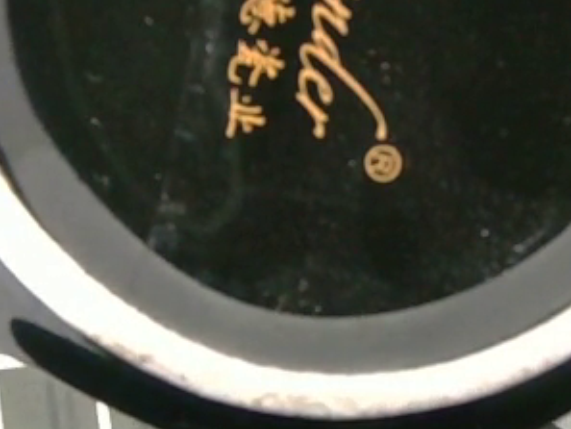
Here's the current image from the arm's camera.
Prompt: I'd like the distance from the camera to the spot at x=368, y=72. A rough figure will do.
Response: The z-distance from the camera to the spot at x=368, y=72 is 8 centimeters.

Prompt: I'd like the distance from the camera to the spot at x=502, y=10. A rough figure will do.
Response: The z-distance from the camera to the spot at x=502, y=10 is 7 centimeters.

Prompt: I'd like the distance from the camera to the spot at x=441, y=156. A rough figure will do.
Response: The z-distance from the camera to the spot at x=441, y=156 is 7 centimeters.

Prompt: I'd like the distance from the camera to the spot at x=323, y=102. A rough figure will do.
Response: The z-distance from the camera to the spot at x=323, y=102 is 8 centimeters.

